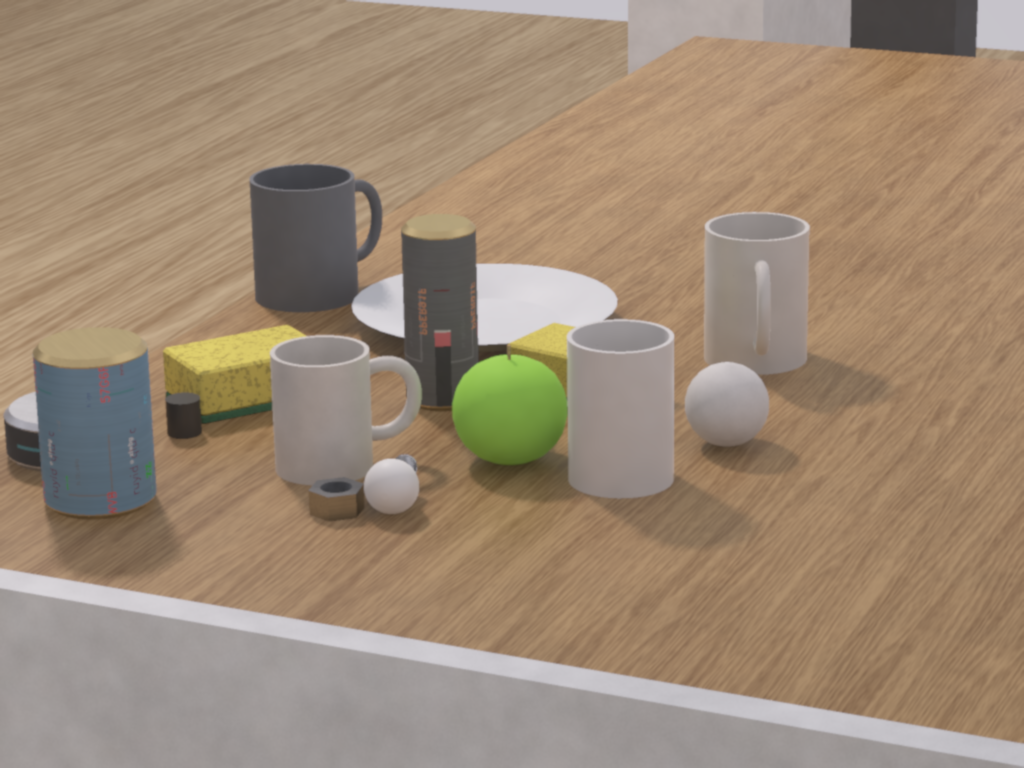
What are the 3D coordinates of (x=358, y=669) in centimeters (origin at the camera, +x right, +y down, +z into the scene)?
(-6.9, 12.8, 126.6)

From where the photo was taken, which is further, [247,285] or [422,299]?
[247,285]

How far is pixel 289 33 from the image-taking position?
6.75 meters

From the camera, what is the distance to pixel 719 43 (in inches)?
123.77

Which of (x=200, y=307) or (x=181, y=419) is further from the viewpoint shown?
(x=200, y=307)

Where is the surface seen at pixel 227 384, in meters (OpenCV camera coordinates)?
(-0.202, 0.000, 1.998)

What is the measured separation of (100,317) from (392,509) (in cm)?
292.2

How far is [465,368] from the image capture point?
2008mm

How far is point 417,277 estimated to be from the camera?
6.506 feet

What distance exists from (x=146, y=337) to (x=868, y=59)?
182.2 cm

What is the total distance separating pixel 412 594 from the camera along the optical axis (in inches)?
67.24

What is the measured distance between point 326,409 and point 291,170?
1.519 feet

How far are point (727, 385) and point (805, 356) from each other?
0.684 ft

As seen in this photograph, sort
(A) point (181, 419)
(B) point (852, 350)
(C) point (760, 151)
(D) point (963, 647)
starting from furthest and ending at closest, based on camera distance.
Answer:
(C) point (760, 151) > (B) point (852, 350) > (A) point (181, 419) > (D) point (963, 647)

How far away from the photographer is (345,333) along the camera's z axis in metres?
2.19

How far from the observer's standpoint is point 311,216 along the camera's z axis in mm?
2215

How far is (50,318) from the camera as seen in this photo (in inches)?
183.87
